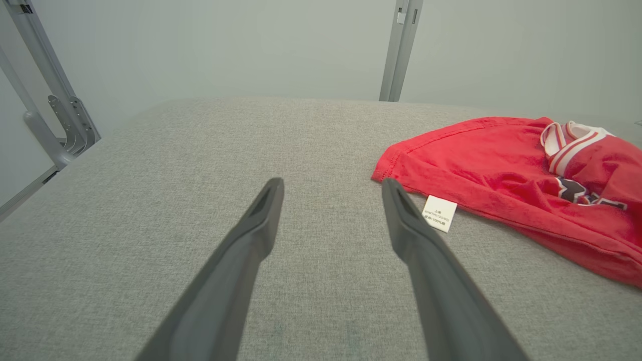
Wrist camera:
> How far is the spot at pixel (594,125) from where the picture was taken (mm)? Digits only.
432
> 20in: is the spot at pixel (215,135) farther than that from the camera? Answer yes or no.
No.
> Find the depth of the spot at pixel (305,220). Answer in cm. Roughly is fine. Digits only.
22
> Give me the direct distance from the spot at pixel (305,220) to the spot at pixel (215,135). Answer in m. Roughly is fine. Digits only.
0.19
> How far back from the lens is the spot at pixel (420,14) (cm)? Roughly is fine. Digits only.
65
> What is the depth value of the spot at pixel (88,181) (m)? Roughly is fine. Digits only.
0.26
